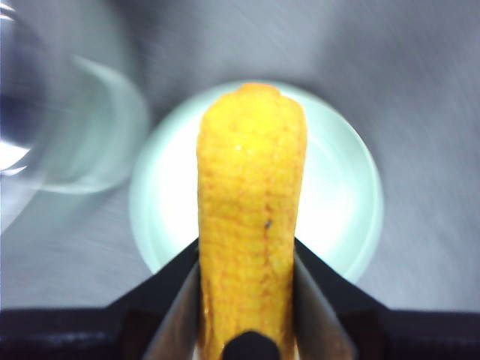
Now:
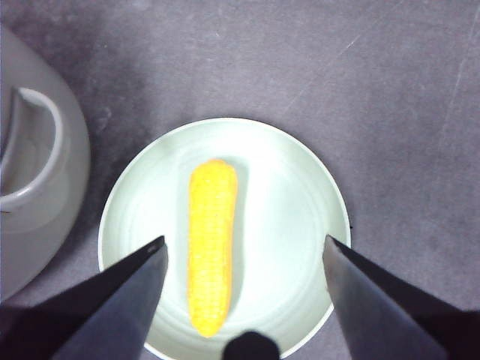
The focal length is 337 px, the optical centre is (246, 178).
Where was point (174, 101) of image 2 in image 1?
[218, 32]
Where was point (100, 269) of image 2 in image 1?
[135, 218]
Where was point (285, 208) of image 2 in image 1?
[321, 178]
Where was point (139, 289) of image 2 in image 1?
on the gripper
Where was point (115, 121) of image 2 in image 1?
[147, 46]
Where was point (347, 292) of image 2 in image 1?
on the gripper
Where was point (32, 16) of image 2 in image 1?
out of view
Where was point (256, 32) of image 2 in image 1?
out of view
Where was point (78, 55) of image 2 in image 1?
out of view
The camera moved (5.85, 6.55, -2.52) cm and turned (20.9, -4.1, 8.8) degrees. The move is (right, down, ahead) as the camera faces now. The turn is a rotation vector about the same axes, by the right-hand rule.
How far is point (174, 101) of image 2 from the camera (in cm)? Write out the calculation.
Same point in image 1: (218, 32)
Lens distortion: small
Corrected for the turn = (218, 32) rotated by (-20.9, 4.1, -8.8) degrees = (232, 167)
Parallax in y = 167 - 101 = 66 px
Pixels from centre = 167 - 178 = -11 px
Depth = (focal length · move down - pixels from centre · move ahead) / parallax = (337 · 6.55 - (-11) · (-2.52)) / 66 = (2207.35 - 27.72) / 66 = 2179.63 / 66 = 33.0 cm
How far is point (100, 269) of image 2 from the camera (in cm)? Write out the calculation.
Same point in image 1: (135, 218)
Lens distortion: small
Corrected for the turn = (135, 218) rotated by (-20.9, 4.1, -8.8) degrees = (167, 369)
Parallax in y = 369 - 269 = 100 px
Pixels from centre = 369 - 178 = 191 px
Depth = (focal length · move down - pixels from centre · move ahead) / parallax = (337 · 6.55 - 191 · (-2.52)) / 100 = (2207.35 - (-481.32)) / 100 = 2688.67 / 100 = 26.9 cm
